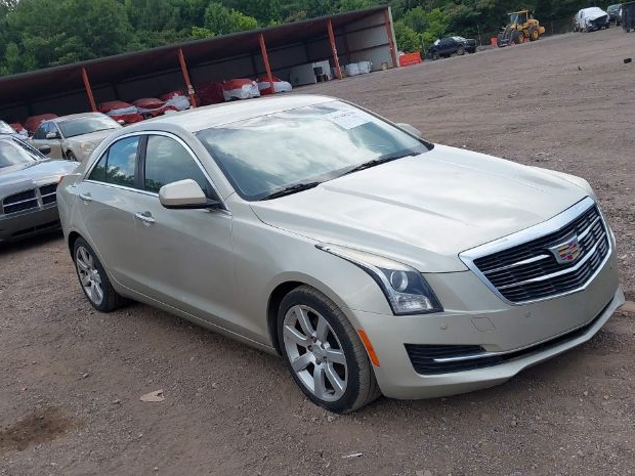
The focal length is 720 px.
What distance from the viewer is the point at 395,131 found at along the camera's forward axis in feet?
18.4

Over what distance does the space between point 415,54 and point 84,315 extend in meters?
53.5

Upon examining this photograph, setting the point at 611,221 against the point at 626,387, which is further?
the point at 611,221

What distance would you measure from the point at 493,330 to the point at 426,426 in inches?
26.5

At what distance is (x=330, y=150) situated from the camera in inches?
199

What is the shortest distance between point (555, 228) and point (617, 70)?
684 inches

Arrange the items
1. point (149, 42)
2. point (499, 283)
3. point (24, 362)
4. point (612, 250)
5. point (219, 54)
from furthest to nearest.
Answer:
point (149, 42) → point (219, 54) → point (24, 362) → point (612, 250) → point (499, 283)

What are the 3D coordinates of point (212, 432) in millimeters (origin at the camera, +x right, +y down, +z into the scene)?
(-622, 1153, 4218)

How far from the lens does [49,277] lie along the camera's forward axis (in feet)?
27.8

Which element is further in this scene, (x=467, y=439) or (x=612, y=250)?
(x=612, y=250)

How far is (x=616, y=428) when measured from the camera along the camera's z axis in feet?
11.6

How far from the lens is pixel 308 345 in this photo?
4085 millimetres

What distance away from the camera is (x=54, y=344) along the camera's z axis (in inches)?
243

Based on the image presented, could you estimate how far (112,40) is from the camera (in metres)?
73.2

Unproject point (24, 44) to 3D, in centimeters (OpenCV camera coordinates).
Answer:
(-2860, -1884, 7047)

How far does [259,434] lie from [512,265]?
1698 mm

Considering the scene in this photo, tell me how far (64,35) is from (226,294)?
72331mm

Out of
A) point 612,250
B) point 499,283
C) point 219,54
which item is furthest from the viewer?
point 219,54

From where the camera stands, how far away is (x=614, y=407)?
3708 millimetres

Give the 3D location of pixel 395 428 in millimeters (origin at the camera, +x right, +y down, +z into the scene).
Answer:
(424, 1031, 3868)

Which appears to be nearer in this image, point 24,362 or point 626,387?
point 626,387

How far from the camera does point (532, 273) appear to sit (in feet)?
12.3

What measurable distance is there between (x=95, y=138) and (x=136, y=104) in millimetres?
29076
